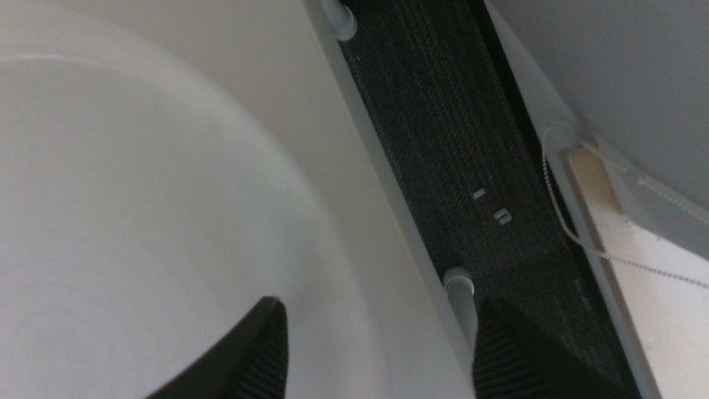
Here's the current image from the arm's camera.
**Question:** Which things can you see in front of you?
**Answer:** I can see a large round white dish-like object on a pale surface, a dark textured area beyond its edge, a beaded chain, grey-white panels and my two dark gripper fingers.

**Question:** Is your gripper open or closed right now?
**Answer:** My gripper is open, with a gap between its two fingers.

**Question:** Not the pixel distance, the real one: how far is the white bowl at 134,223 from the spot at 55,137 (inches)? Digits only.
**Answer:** 1.3

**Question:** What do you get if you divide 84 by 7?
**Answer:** 12

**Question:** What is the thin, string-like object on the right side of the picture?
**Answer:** A white beaded chain

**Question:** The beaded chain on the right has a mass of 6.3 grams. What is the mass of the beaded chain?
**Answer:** The beaded chain has a mass of 6.3 grams.

